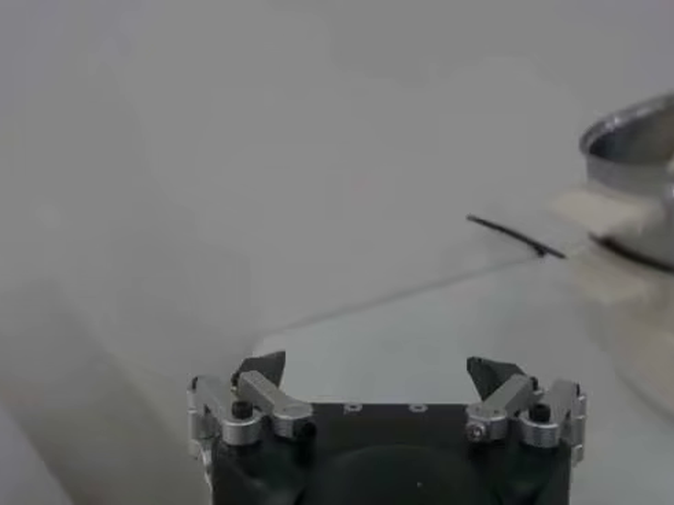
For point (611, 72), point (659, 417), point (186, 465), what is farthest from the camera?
point (186, 465)

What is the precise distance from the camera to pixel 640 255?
0.34 metres

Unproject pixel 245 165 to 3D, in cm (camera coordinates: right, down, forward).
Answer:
(-12.3, -11.7, 61.1)

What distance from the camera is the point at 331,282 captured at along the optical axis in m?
0.68

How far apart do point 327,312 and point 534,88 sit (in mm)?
426

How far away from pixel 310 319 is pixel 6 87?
1.622 ft

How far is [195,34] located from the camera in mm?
549

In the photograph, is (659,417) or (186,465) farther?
(186,465)

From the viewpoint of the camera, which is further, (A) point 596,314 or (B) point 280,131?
(B) point 280,131

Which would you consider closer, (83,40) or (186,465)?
(83,40)

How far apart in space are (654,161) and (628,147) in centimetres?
3.3

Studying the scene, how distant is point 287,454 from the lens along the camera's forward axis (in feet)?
0.46

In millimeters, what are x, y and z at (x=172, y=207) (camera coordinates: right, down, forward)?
(-226, -61, 628)

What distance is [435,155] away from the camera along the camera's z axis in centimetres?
61.2

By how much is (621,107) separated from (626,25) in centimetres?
10.0

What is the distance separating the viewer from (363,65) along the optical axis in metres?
0.57

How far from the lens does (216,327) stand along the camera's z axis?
27.35 inches

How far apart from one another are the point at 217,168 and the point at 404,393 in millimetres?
374

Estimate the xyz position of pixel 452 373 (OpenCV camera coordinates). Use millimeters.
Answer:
(130, 136, 502)

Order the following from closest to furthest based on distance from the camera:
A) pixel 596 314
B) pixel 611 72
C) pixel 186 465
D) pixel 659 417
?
pixel 659 417
pixel 596 314
pixel 611 72
pixel 186 465

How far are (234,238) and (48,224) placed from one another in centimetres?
25.0

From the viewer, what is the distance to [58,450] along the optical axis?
763 millimetres

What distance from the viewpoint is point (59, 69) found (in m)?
0.56
